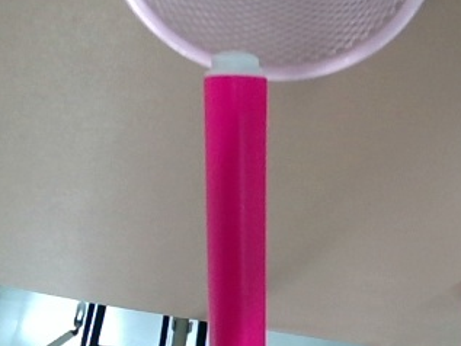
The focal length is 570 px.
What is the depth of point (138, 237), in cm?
49.1
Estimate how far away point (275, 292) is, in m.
0.586
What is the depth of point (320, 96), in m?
0.330
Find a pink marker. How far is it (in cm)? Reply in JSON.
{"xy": [236, 85], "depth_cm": 12.2}
